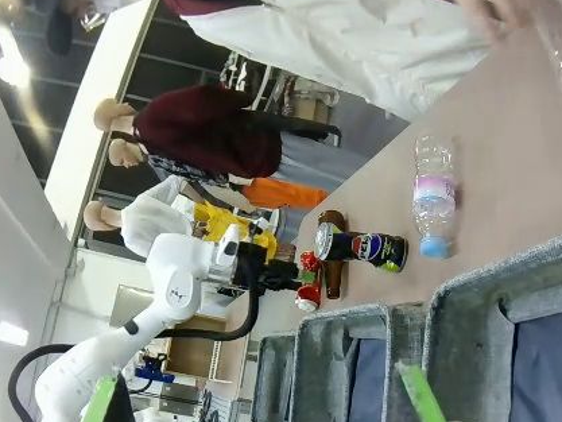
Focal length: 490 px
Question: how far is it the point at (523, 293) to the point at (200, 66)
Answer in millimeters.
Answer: 6011mm

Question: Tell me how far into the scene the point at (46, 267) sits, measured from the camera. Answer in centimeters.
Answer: 459.5cm

